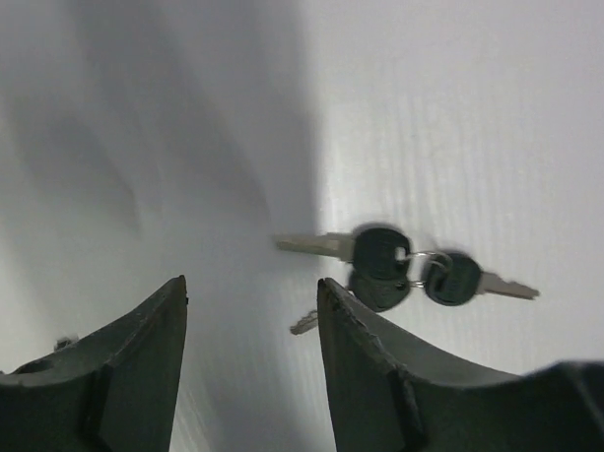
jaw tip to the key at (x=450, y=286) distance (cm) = 8.8
